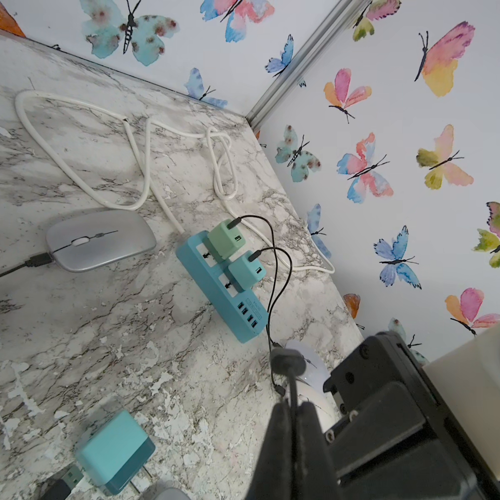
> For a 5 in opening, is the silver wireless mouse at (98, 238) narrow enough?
Yep
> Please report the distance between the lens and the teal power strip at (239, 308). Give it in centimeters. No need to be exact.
40 cm
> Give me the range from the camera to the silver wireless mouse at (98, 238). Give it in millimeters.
303 mm
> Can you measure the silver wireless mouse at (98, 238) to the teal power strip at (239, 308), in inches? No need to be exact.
7 in
